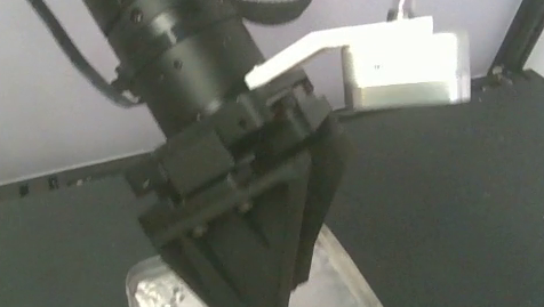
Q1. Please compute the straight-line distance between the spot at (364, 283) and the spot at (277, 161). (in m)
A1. 0.262

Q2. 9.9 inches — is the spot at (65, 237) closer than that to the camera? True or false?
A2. false

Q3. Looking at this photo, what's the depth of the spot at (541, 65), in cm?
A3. 72.7

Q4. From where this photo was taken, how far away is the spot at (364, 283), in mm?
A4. 419

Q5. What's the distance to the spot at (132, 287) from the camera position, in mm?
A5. 392

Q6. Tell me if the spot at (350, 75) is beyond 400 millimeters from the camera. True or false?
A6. false

